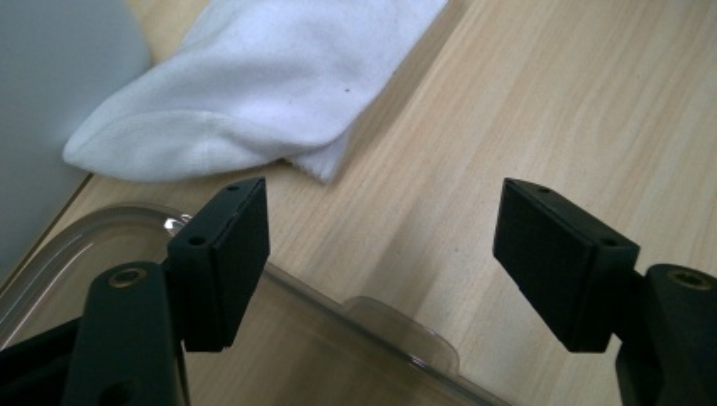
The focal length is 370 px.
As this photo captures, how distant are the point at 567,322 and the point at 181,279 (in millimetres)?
77

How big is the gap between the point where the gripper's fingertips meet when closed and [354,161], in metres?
0.038

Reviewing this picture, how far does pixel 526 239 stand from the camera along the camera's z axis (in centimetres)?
8.6

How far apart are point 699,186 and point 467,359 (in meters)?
0.121

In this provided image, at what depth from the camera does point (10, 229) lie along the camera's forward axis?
11.1 centimetres

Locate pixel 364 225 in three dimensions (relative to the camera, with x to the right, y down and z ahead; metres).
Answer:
(0.002, 0.008, 0.136)

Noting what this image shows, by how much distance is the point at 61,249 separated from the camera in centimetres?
12.5

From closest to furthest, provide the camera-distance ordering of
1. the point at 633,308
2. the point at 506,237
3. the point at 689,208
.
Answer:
the point at 633,308 → the point at 506,237 → the point at 689,208

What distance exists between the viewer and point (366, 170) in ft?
0.462

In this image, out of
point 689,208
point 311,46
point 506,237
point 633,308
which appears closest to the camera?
point 633,308

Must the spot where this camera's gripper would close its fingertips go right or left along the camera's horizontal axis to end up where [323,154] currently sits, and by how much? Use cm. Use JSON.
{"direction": "left", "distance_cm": 2.2}

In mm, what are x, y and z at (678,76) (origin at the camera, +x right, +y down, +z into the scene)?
(141, -56, 161)

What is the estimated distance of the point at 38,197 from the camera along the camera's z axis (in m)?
0.114

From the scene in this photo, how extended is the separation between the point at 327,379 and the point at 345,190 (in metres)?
0.066

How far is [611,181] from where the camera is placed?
0.482 ft

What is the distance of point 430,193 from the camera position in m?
0.141

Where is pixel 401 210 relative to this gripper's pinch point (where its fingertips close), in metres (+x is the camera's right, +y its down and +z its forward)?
(0.007, -0.005, 0.025)

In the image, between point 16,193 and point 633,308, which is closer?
point 633,308

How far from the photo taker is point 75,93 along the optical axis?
4.20 inches

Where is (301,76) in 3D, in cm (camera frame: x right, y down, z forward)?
(-2.0, -4.4, 12.7)

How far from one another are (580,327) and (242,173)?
115mm

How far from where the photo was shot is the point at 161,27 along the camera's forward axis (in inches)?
5.85

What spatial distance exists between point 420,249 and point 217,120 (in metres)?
0.083

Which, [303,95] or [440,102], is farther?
[440,102]

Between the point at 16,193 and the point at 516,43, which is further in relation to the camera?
the point at 516,43

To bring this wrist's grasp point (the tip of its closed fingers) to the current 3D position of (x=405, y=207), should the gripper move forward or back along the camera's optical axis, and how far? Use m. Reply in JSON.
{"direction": "forward", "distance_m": 0.025}

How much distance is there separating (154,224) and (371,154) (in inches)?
3.26
